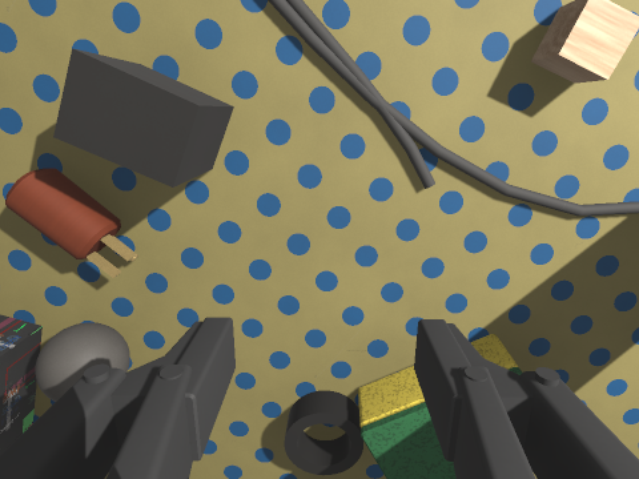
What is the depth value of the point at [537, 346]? It's about 23 cm away.
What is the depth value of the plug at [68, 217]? It's about 19 cm away.
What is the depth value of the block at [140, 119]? It's about 15 cm away.
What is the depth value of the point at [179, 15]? It's about 18 cm away.
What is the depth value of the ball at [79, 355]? It's about 20 cm away.
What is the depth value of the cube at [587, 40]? It's about 15 cm away.
